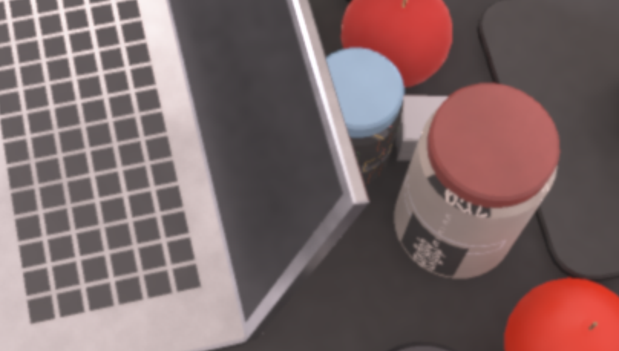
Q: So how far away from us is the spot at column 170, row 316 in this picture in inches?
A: 27.9
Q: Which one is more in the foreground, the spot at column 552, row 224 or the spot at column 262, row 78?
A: spot at column 262, row 78
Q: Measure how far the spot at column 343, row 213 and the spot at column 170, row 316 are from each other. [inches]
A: 8.3
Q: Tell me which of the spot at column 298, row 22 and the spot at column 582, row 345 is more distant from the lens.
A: spot at column 582, row 345
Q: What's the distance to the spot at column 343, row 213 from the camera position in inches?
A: 21.3
